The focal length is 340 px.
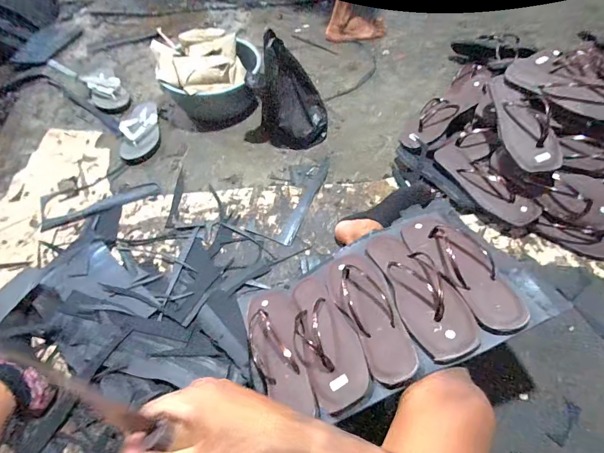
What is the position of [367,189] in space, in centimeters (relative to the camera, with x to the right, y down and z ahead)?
(16.4, -9.3, 84.5)

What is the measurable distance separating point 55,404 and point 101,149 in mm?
654

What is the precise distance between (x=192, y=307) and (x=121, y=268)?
7.69 inches

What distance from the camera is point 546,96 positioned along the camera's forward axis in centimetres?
68.8

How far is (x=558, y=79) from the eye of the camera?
0.71m

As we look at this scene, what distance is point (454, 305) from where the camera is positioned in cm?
49.6

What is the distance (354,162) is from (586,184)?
0.50 m

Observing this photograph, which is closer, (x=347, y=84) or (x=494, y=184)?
(x=494, y=184)

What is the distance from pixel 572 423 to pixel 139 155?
1.09 m

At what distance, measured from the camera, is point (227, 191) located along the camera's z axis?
856 mm

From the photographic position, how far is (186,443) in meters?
0.22

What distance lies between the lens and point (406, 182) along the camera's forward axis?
2.764 feet

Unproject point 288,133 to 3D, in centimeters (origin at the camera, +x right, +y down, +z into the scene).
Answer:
(-3.7, -25.5, 92.1)

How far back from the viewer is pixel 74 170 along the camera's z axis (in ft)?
2.92

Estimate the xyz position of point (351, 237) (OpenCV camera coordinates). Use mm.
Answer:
(103, 24, 703)

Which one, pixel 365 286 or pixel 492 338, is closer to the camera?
pixel 492 338

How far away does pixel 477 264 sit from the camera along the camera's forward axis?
533 millimetres

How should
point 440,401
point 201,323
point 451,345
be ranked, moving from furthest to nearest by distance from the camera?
point 201,323, point 451,345, point 440,401

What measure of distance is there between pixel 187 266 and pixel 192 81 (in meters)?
0.50

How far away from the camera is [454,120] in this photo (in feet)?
2.87

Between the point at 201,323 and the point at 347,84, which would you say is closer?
the point at 201,323

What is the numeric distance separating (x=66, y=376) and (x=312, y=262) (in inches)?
19.69

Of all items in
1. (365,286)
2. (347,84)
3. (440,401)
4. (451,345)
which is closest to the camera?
(440,401)
